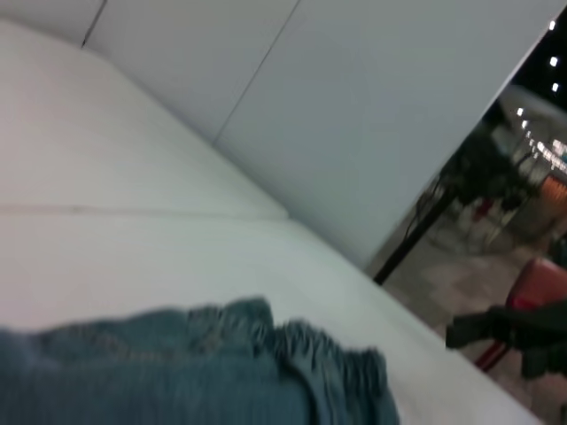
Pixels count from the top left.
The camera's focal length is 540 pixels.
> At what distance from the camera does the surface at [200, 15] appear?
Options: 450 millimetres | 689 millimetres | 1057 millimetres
1057 millimetres
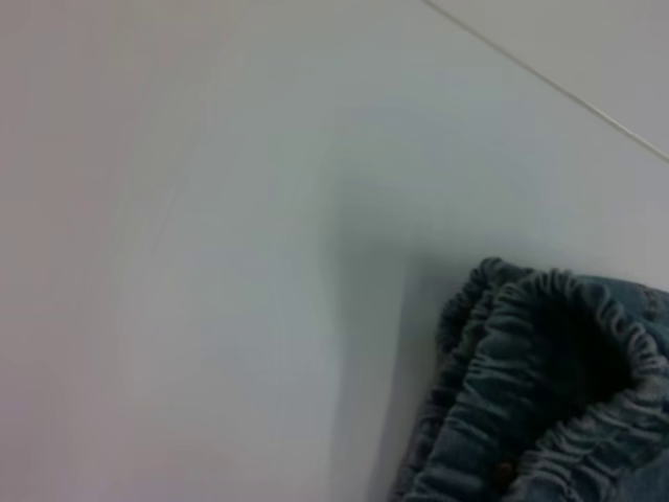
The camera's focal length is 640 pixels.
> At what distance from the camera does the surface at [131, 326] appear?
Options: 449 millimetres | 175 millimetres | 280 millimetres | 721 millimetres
175 millimetres
